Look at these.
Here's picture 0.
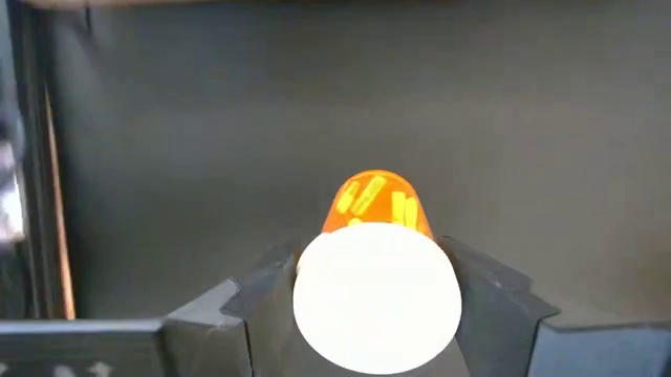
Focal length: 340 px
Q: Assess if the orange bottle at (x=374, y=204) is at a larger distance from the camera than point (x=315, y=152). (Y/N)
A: N
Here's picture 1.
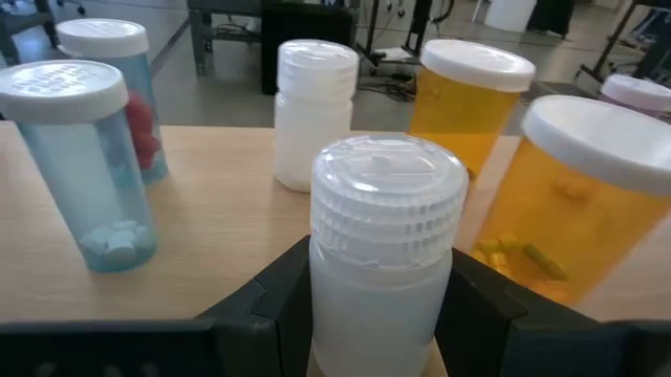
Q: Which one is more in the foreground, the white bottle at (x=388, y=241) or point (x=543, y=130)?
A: the white bottle at (x=388, y=241)
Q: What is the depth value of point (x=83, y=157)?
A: about 89 millimetres
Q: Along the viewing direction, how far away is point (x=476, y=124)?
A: about 139 millimetres
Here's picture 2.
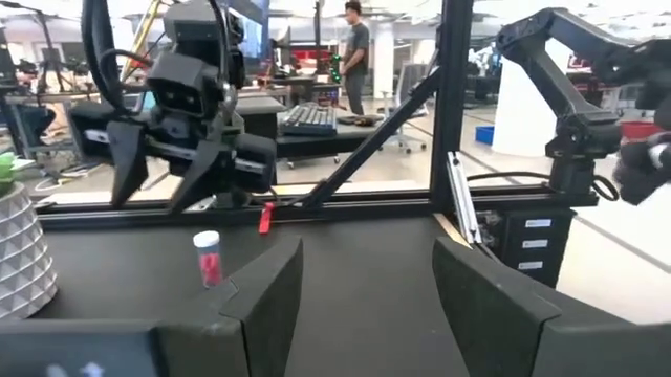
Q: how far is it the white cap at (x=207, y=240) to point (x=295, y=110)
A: about 783 millimetres
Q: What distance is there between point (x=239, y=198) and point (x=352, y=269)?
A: about 248 millimetres
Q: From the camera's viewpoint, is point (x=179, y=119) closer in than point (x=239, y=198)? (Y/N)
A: Y
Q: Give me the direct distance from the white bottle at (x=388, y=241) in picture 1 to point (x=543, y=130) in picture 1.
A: about 58 millimetres
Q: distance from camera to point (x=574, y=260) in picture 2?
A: about 1873 millimetres
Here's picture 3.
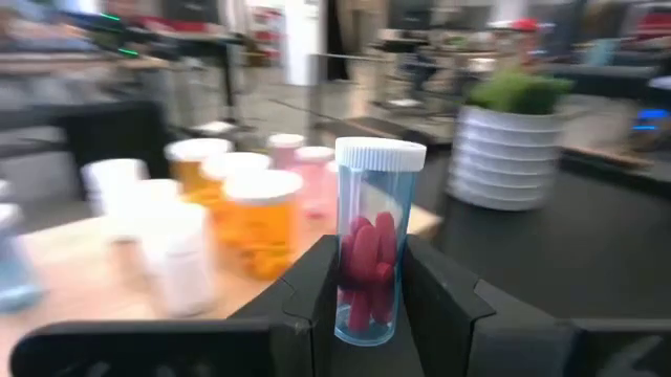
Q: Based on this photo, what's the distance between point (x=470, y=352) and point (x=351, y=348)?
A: about 209 millimetres
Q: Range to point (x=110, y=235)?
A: about 279 millimetres
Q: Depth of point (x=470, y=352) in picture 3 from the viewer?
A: about 60 millimetres
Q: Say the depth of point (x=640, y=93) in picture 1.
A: about 150 millimetres
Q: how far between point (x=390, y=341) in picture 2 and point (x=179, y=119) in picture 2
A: about 287 millimetres
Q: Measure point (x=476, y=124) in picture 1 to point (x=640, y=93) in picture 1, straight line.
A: about 80 millimetres
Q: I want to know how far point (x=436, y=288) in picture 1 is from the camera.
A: about 78 millimetres
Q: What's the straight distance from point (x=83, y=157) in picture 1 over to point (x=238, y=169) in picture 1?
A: about 84 millimetres
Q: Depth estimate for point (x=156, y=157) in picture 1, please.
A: about 152 millimetres
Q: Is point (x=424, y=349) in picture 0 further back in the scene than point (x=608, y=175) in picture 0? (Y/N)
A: N
